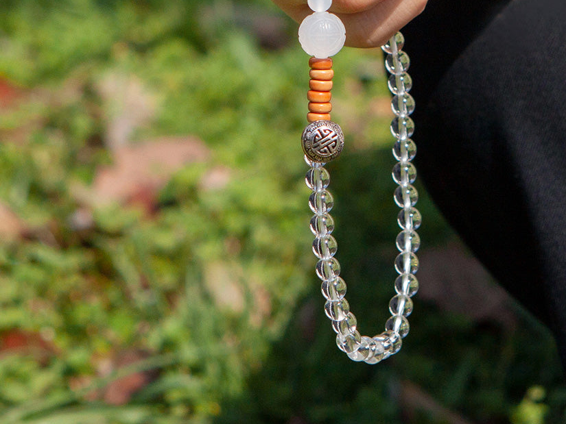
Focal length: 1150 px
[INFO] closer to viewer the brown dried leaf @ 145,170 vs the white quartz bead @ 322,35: The white quartz bead
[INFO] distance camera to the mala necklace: 15 inches
